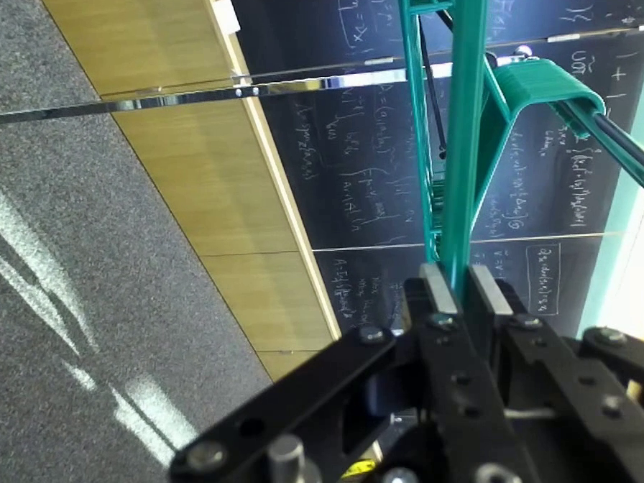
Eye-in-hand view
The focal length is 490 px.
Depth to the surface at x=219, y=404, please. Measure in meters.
3.06 metres.
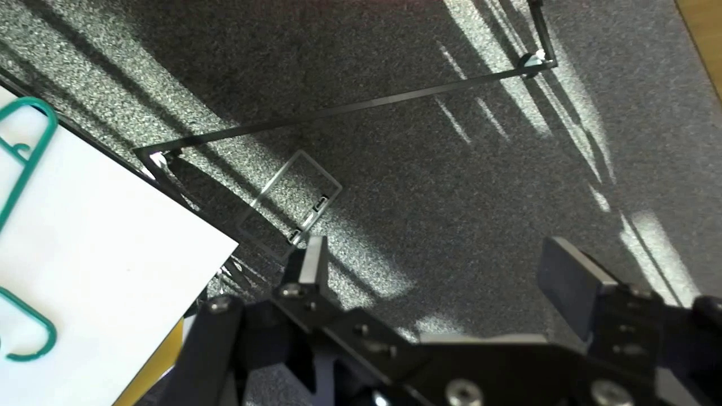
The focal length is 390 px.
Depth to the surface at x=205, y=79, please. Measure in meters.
1.16 metres.
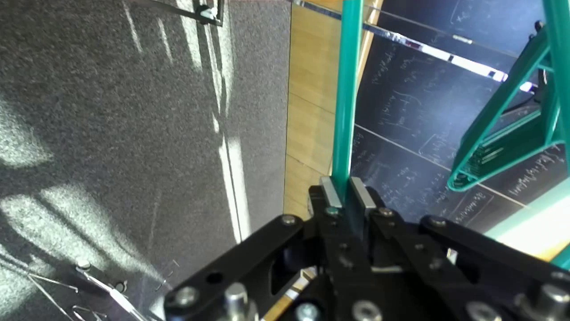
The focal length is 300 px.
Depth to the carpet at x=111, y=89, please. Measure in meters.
1.41 metres.
